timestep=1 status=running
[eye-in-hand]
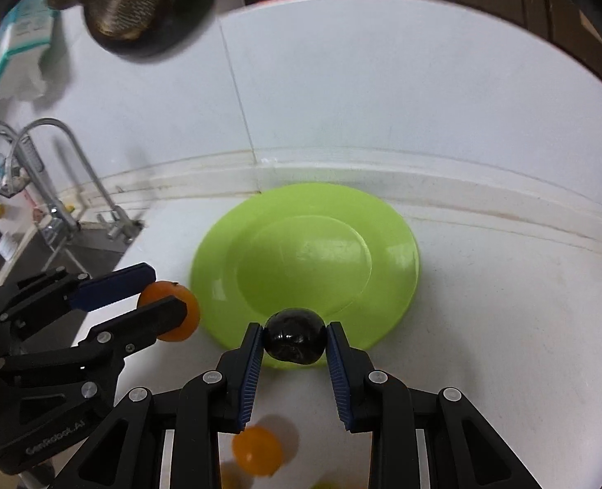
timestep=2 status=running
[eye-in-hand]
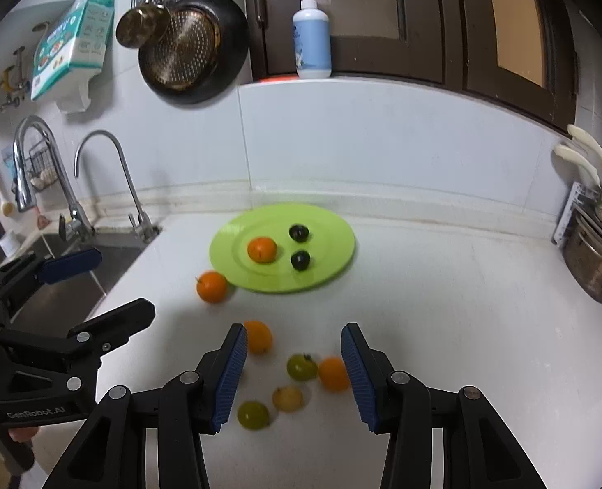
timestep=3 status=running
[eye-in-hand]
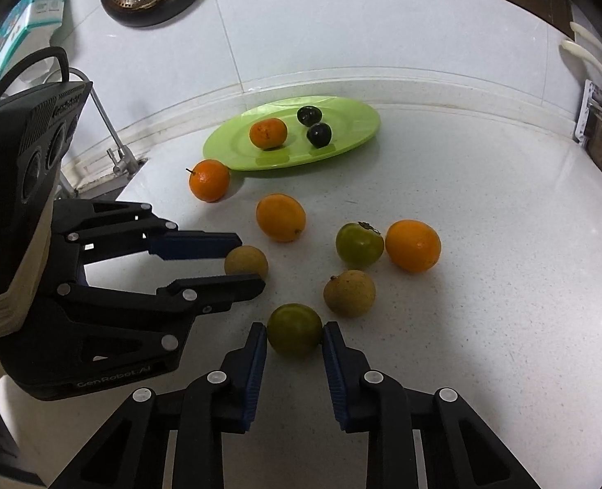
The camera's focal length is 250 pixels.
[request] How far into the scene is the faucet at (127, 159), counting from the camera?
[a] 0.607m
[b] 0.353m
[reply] b
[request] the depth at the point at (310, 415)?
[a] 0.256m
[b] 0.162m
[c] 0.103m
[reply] c
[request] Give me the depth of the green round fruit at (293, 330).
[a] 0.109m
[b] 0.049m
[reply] a
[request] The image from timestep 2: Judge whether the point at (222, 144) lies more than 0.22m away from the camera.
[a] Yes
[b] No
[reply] a
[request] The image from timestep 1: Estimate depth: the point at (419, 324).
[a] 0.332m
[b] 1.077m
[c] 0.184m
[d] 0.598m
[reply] c
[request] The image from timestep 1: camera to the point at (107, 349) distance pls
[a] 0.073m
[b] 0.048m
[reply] a
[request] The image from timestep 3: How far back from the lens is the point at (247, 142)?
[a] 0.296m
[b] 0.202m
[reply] a
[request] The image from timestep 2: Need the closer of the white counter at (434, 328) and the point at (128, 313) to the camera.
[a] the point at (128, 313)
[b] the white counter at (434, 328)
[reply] a
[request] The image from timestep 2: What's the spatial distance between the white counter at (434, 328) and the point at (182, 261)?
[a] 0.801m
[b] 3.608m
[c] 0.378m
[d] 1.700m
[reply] c
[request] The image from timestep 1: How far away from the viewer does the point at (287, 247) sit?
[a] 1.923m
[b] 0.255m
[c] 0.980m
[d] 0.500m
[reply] b
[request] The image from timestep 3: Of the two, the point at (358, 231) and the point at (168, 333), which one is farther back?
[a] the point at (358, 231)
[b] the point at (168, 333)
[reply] a
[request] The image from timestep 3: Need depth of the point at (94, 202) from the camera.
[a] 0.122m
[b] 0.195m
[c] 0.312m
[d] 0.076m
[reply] a
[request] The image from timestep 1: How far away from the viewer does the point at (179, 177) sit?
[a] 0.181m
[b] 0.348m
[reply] b
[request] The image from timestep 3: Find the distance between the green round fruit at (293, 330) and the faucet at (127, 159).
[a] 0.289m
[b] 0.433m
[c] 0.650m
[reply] b
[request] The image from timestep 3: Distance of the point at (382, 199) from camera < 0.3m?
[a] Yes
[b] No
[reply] a
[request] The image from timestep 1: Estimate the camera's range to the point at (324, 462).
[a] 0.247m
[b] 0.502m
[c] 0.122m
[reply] c
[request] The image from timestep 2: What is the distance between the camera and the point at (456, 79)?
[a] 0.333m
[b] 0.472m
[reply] a
